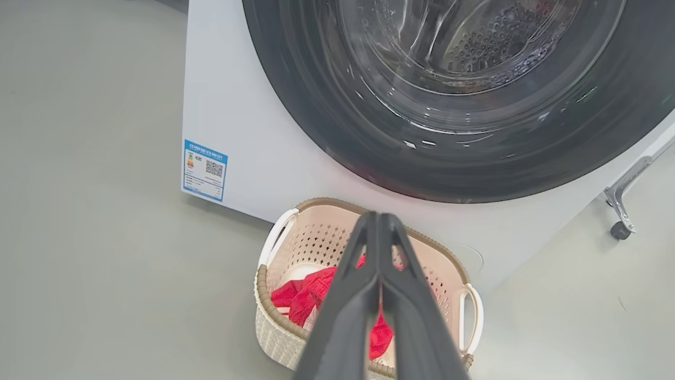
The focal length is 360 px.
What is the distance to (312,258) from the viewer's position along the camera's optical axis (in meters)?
0.580

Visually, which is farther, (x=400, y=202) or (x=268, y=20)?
(x=400, y=202)

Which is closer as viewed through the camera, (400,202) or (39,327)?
(39,327)

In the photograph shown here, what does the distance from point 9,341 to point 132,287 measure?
12.0cm

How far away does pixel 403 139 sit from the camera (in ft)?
1.495

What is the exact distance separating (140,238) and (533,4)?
0.565 meters

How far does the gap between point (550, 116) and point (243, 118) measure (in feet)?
1.309

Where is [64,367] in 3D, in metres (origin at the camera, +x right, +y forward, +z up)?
(-0.281, 0.388, -0.184)

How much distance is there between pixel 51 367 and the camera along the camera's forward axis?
38.2 centimetres

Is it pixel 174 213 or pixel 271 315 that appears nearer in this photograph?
pixel 271 315

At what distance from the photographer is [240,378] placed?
460 mm

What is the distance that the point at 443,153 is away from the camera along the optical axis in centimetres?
44.7

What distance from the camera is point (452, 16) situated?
0.400 m

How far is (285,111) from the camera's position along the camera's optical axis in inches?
19.45

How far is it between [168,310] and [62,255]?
0.447 feet

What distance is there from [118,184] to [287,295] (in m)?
0.287

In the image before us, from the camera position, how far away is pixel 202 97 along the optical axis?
506mm

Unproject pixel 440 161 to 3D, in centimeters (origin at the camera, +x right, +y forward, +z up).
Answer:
(13.4, 45.1, 3.7)

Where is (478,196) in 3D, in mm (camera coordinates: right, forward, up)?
(185, 455, -8)

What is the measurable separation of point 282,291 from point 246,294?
7.0cm

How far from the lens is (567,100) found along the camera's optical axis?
38.0 cm
